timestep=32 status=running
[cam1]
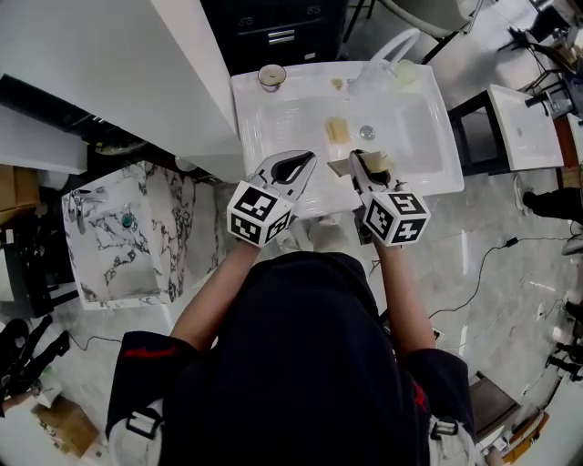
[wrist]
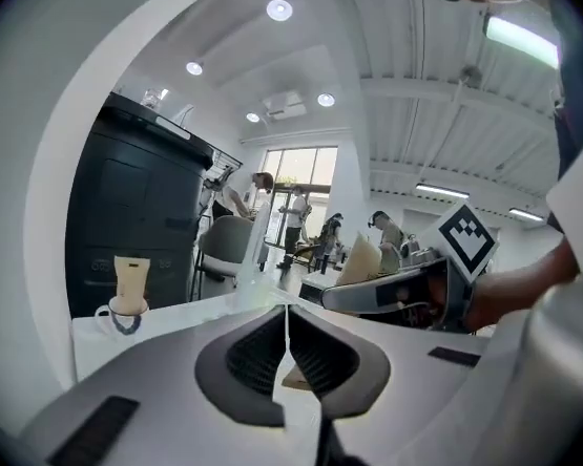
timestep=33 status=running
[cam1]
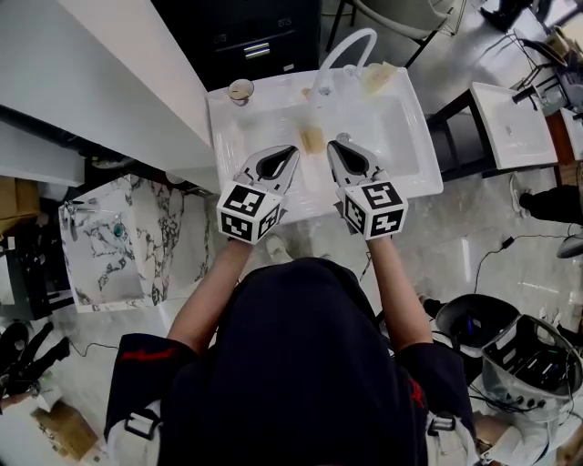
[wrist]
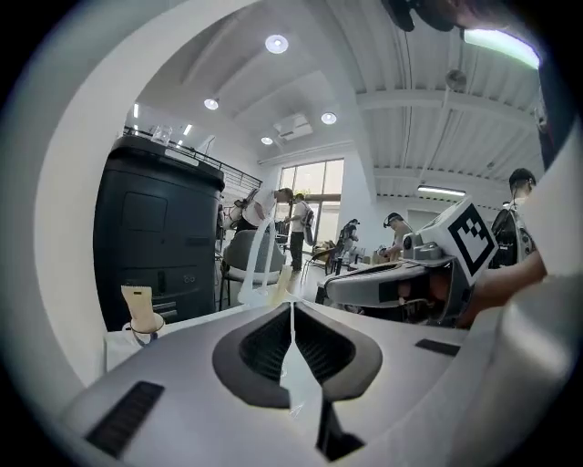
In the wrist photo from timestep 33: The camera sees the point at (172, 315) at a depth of 0.4 m.
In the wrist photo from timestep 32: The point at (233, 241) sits 0.9 m from the camera.
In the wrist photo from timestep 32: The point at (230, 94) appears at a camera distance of 3.9 m.
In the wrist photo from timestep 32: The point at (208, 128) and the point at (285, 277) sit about 5.5 m from each other.
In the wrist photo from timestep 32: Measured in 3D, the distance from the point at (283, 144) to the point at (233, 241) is 5.9 m.
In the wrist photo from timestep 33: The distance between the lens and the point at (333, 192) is 4.9 m.
